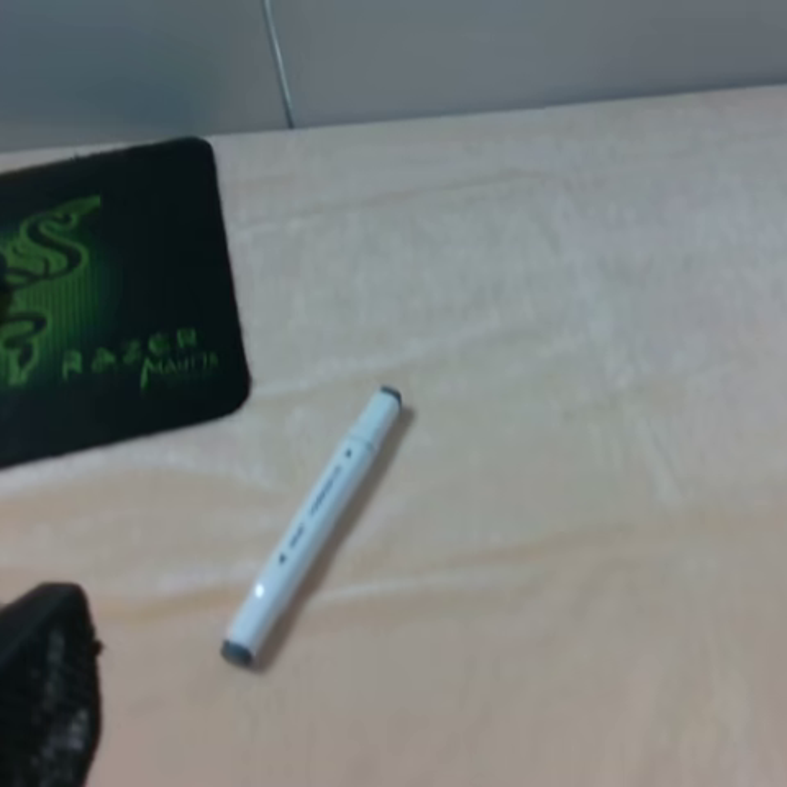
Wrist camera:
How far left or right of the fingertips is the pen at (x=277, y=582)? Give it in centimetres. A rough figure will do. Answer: Roughly 7 centimetres left for the pen at (x=277, y=582).
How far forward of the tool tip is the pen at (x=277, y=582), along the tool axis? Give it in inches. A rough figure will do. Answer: It's 10 inches.
